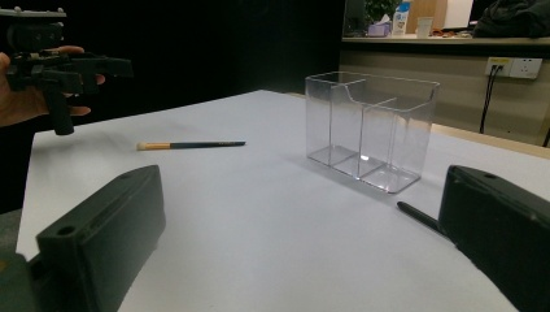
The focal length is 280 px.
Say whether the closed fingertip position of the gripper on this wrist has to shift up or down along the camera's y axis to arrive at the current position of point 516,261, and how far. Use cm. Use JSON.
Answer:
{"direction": "down", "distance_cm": 1.8}

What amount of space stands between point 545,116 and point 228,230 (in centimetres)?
145.7

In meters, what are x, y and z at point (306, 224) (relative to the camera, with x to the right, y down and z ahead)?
(0.028, 0.059, 0.241)

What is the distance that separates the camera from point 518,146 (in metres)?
0.403

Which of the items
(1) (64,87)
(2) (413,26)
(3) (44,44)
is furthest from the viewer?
(2) (413,26)

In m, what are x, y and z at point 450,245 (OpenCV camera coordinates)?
(0.132, 0.067, 0.210)

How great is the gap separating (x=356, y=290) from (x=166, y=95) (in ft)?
4.184

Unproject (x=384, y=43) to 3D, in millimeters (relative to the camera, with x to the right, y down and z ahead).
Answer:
(505, -511, 1285)

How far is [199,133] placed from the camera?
0.467 m

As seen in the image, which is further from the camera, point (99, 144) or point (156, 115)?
point (156, 115)

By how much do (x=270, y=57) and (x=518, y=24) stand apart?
3.445 ft

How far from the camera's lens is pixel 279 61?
152.8 cm

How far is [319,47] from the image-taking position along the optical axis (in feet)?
4.741

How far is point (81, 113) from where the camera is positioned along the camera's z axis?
0.423 meters

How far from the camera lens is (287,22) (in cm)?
144.2

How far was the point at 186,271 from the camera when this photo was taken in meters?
0.200

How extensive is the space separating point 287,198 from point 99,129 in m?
0.409

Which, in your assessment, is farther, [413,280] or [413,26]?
[413,26]

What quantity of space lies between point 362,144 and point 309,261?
13.4 cm

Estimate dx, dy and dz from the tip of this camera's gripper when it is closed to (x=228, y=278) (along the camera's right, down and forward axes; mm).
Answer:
(-40, 78, 80)

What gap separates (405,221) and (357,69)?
1622 mm

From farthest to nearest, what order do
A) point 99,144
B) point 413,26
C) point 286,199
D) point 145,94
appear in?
point 413,26 > point 145,94 > point 99,144 > point 286,199

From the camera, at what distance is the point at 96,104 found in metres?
1.133

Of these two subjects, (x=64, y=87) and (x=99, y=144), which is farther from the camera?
(x=99, y=144)

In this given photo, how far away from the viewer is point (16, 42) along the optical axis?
1.128ft

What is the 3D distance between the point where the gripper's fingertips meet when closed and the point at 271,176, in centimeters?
21.2

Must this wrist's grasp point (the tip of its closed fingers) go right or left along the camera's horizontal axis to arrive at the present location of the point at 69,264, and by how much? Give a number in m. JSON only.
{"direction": "left", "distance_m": 0.045}
